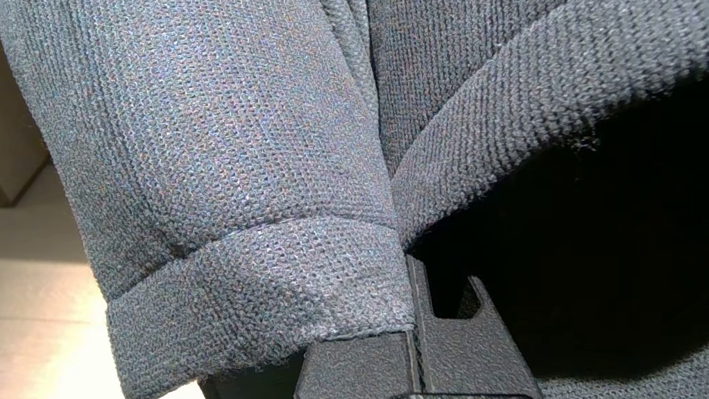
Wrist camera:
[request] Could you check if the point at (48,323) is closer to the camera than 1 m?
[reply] Yes.
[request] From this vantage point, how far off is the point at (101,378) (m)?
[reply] 0.713
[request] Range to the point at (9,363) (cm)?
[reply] 71.9
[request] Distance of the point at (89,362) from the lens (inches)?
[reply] 28.7
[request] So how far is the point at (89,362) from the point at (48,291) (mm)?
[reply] 180
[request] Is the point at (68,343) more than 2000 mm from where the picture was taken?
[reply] No.
